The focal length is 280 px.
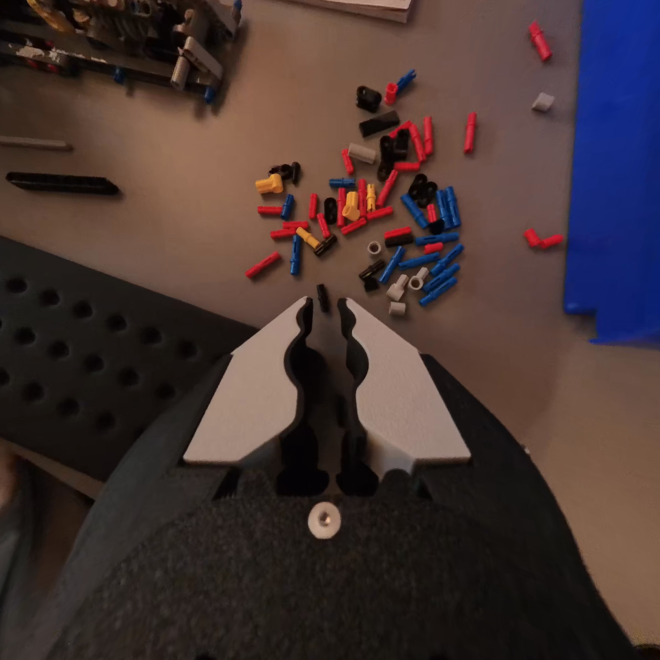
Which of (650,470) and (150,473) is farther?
(650,470)

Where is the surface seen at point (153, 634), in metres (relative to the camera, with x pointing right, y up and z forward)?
(-0.024, -0.042, 0.038)

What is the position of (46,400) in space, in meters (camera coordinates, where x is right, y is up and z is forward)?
(-0.147, -0.036, 0.144)

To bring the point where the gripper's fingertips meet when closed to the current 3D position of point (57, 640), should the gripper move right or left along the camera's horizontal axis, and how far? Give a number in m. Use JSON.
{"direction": "left", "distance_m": 0.038}

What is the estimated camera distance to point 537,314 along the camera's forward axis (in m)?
0.16

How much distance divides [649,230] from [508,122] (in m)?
0.11

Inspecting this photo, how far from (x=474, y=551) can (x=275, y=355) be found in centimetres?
7.0

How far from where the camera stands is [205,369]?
146mm

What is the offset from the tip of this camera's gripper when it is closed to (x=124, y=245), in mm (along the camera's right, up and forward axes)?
(-132, 39, 26)

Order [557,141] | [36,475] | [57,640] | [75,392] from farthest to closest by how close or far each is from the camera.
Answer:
[36,475] → [557,141] → [75,392] → [57,640]

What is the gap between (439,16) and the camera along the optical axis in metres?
0.18

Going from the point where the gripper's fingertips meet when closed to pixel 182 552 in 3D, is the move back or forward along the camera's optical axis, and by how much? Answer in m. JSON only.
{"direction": "back", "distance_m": 0.107}

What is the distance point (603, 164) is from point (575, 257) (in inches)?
1.74

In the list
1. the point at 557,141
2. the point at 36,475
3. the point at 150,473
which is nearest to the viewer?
the point at 150,473

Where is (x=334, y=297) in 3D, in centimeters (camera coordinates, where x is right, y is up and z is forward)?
(0.3, 1.9, 16.6)

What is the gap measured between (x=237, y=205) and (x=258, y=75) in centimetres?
9.1

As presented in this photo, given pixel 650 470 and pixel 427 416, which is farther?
pixel 650 470

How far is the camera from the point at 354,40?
0.18 m

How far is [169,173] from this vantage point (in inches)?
7.13

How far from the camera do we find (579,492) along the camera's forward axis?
0.15 metres

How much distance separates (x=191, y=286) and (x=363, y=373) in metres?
0.13

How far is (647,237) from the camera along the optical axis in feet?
0.35

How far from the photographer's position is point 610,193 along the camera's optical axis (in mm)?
129

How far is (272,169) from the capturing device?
0.567 ft

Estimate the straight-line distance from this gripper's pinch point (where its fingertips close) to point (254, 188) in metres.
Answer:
0.09

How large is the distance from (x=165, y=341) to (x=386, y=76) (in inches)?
8.32

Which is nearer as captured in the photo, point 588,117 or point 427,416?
point 427,416
